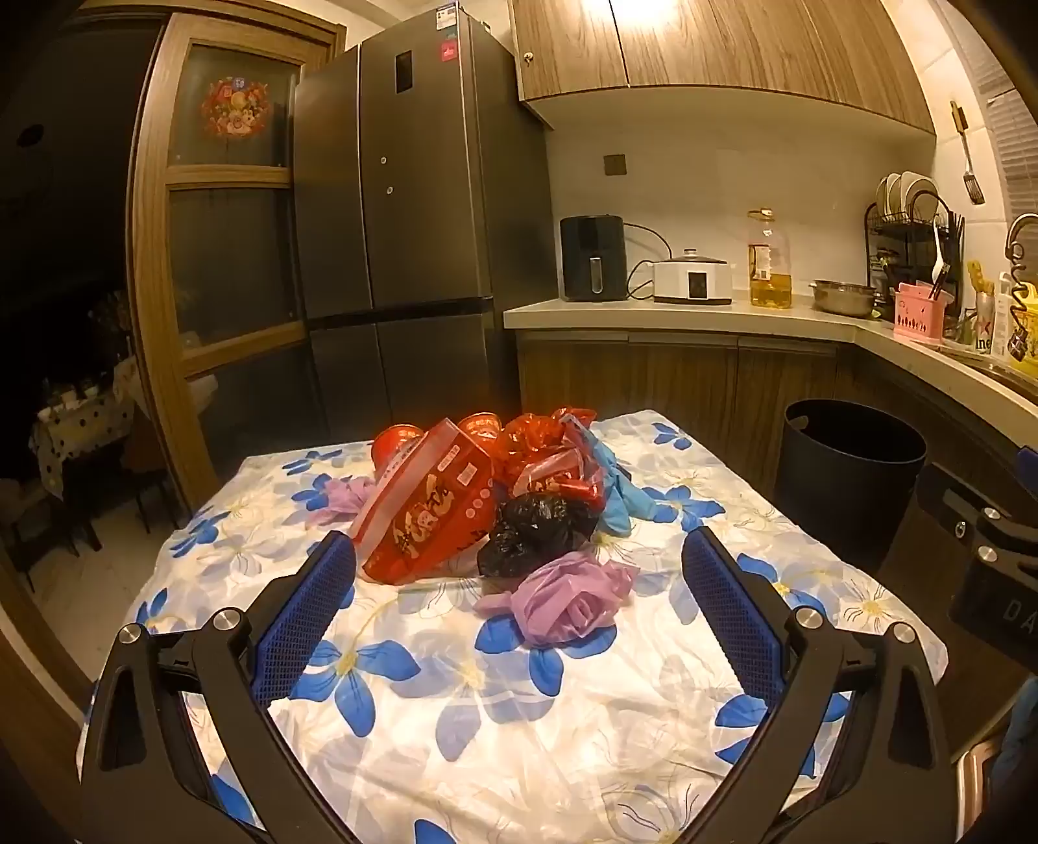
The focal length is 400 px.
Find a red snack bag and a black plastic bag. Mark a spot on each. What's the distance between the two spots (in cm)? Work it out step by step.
Red snack bag: pixel (430, 505), depth ≈ 31.2 cm
Black plastic bag: pixel (538, 528), depth ≈ 29.4 cm
Offset in the image plane ≈ 8.7 cm
Depth offset = 31.2 − 29.4 = 1.8 cm
Total distance = √(offset in the image plane² + depth offset²) = √(8.7² + 1.8²) = 8.9 cm
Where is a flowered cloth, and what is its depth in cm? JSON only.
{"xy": [434, 728], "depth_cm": 19.0}
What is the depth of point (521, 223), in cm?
116.2
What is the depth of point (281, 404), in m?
1.268
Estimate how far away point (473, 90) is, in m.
0.791
